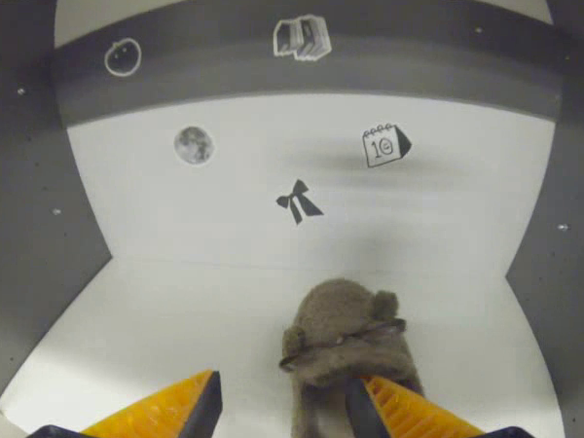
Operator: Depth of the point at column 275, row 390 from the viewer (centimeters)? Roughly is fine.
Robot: Approximately 20 cm
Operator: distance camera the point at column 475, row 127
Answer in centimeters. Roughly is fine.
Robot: Approximately 23 cm
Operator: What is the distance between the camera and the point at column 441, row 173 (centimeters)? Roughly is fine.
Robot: Approximately 26 cm
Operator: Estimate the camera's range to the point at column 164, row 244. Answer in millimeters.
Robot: Approximately 346 mm
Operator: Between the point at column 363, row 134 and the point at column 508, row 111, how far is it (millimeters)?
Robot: Approximately 142 mm
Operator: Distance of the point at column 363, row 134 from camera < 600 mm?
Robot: Yes
